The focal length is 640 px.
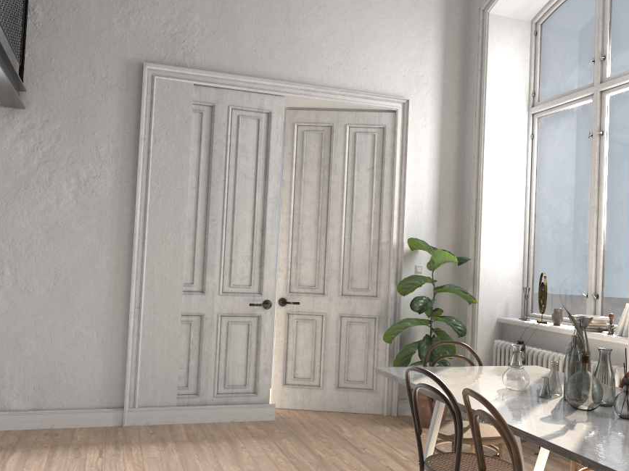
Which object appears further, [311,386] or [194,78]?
[311,386]

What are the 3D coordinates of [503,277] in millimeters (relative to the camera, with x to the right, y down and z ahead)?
(1729, 382, 5847)

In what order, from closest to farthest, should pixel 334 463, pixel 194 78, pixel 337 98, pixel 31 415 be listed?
1. pixel 334 463
2. pixel 31 415
3. pixel 194 78
4. pixel 337 98

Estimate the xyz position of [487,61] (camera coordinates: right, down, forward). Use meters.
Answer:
(1.58, -1.59, 5.86)

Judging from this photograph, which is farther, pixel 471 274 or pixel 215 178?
pixel 471 274

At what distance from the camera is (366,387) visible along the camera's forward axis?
5907 millimetres

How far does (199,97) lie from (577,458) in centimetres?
428

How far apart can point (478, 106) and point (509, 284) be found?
1665 millimetres

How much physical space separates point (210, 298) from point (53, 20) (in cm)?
252

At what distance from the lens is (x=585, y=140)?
528 centimetres

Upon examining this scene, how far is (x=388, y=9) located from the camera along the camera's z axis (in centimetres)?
597

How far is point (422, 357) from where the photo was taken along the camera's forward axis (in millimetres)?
5367

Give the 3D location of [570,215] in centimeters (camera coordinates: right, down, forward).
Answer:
(217, -17, 540)

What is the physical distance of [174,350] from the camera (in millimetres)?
5316

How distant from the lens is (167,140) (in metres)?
5.34

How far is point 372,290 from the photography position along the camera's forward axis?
19.5ft

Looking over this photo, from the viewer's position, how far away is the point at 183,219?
5368 mm

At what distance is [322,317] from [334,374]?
0.54 m

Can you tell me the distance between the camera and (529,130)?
19.5 feet

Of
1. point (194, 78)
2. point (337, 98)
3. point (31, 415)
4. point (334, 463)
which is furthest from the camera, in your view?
point (337, 98)

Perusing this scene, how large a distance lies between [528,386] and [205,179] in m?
3.24

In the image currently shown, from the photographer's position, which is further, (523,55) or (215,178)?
(523,55)

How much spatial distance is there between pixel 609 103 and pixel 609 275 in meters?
1.36
